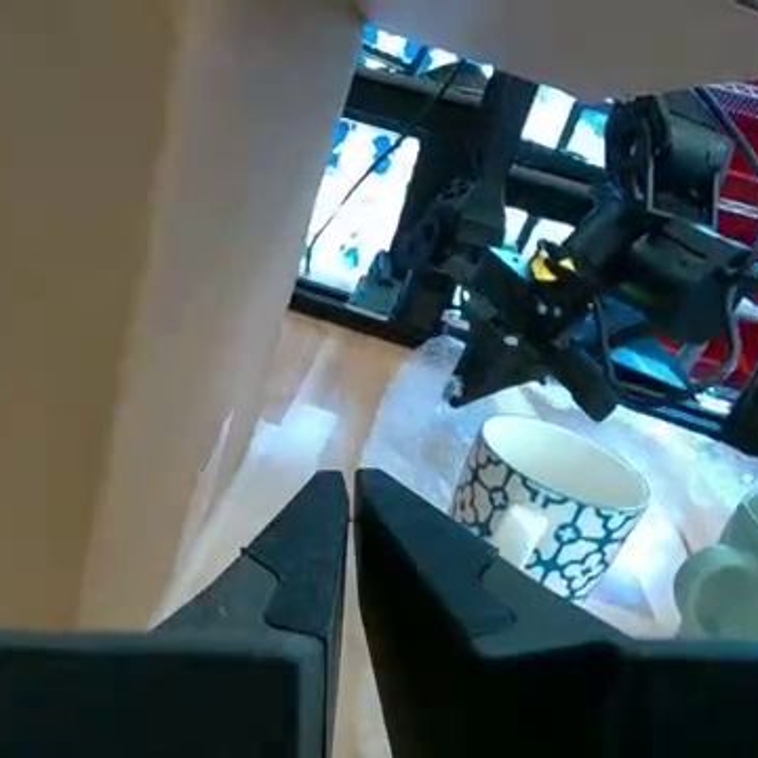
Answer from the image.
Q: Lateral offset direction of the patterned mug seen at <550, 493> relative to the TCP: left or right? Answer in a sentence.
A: With the gripper as reference, the patterned mug seen at <550, 493> sits to the right.
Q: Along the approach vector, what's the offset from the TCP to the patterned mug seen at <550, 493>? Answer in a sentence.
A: Depth-wise, along the approach, the patterned mug seen at <550, 493> lies in front of the fingers by 16.9 centimeters.
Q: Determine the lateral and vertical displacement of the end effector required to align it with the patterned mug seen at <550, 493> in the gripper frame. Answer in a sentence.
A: The sideways and vertical offset from the gripper's axis to the patterned mug seen at <550, 493> is 10.5 centimeters right and 9.2 centimeters down.
